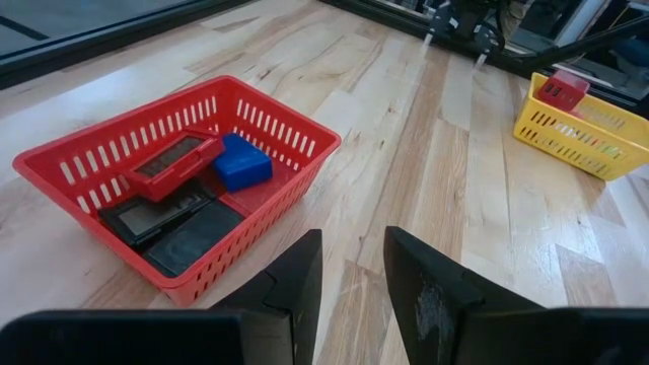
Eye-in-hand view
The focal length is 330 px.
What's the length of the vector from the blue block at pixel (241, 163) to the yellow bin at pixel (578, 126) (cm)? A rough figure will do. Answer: 39 centimeters
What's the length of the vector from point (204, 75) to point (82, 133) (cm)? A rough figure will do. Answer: 21 centimeters
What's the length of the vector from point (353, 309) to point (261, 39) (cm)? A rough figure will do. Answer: 41 centimeters
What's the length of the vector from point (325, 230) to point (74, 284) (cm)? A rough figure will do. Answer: 16 centimeters
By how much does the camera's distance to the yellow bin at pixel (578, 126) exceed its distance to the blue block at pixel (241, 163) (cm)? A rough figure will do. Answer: 15 centimeters
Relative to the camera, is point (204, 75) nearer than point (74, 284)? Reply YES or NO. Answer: NO
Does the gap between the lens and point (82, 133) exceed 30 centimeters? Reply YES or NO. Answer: NO
